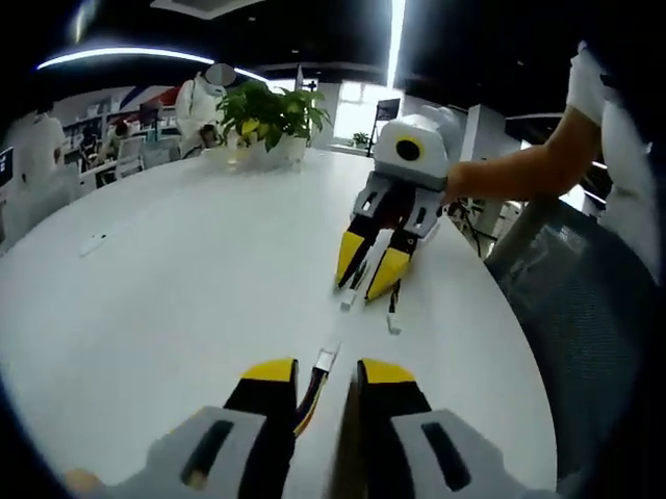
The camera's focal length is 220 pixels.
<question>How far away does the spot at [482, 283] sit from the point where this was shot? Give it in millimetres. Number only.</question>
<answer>248</answer>
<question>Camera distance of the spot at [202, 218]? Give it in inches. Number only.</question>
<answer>11</answer>
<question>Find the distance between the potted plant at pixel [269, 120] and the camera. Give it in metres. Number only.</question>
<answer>0.54</answer>
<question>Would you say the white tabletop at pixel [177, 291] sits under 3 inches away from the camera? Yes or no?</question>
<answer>no</answer>
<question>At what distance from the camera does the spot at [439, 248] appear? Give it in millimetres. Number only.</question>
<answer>315</answer>
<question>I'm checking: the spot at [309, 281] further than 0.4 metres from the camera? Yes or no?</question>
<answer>no</answer>
